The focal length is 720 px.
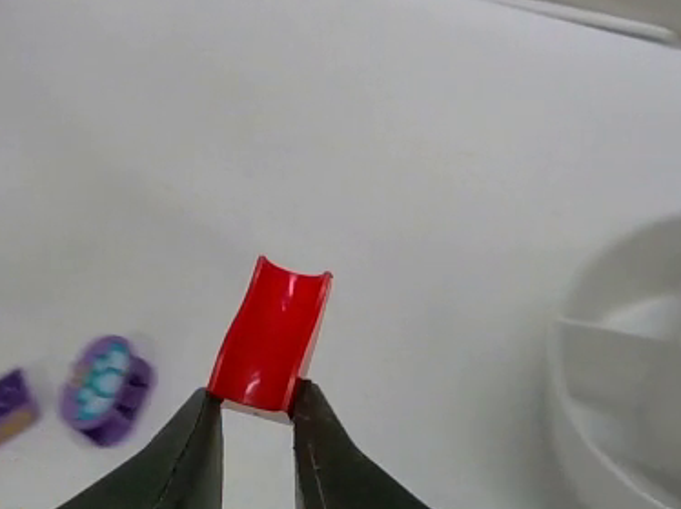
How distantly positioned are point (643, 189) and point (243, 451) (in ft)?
1.35

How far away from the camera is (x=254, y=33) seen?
0.64m

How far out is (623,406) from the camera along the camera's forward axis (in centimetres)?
34.8

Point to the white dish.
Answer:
(592,415)

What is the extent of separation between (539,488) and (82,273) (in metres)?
0.34

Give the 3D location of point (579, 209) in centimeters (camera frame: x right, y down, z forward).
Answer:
(14.7, -2.7, 45.8)

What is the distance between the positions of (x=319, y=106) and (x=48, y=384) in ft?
0.94

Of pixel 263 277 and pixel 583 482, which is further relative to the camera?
pixel 583 482

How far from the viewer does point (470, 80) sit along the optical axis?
54.7cm

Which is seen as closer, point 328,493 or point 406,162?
point 328,493

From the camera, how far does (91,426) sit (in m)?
0.40

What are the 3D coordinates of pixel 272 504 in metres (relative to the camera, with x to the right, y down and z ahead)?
(-0.008, 0.030, 0.083)

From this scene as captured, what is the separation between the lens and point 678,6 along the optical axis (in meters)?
0.55

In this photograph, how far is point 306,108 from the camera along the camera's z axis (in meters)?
0.56

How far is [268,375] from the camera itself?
13.7 cm

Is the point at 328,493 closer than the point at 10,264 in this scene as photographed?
Yes

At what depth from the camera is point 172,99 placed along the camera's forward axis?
0.61 metres

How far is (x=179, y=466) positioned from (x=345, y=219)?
401 millimetres
